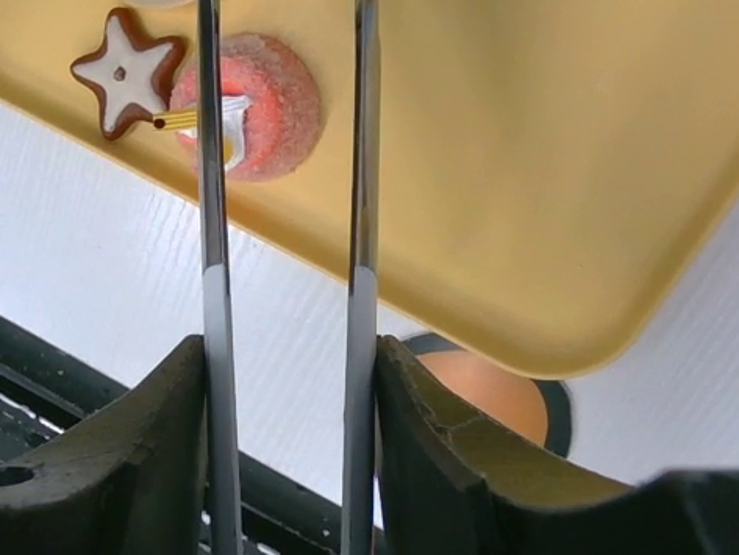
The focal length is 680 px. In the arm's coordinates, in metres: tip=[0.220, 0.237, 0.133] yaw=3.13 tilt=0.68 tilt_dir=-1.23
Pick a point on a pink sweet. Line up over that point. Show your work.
Pink sweet: pixel (266, 74)
Going straight down, the gripper lands at: (379, 235)
Error right in the image ~ -0.038 m
Error up in the image ~ 0.061 m
Image right, in the arm's axes = (cos(yaw), sin(yaw)) = (cos(3.13), sin(3.13)) = (-1.000, 0.012)
Image up, in the arm's axes = (-sin(yaw), cos(yaw)) = (-0.012, -1.000)
Move = error right * image right + error up * image up = -0.038 * (-1.000, 0.012) + 0.061 * (-0.012, -1.000) = (0.037, -0.061) m
Goal = tip + move = (0.220, 0.237) + (0.037, -0.061) = (0.257, 0.176) m
Distance to move = sqrt(0.037**2 + (-0.061)**2) = 0.071 m
Lined up already (within 0.02 m)? 0.071 >= 0.02, so no
